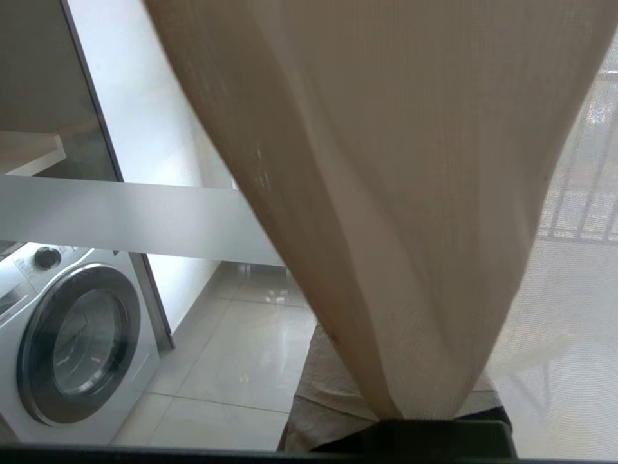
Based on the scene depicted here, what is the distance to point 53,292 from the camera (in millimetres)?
1217

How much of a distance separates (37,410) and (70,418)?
0.138 m

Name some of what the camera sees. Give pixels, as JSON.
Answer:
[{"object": "curtains", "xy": [396, 212]}]

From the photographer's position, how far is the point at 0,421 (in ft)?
3.655

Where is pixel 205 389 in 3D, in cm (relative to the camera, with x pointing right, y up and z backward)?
(-41.4, -63.7, -171.3)

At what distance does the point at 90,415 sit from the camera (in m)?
1.382

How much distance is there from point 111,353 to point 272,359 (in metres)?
0.631

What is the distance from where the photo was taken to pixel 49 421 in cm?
123.4

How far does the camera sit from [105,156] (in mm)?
1446

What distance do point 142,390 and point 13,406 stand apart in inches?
23.75

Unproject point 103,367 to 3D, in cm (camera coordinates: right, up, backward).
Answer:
(-67.8, -45.3, -144.3)

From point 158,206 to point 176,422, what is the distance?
4.759 ft

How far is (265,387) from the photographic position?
5.558ft

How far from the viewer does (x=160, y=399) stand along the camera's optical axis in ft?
5.555

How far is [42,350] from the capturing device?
3.919 ft
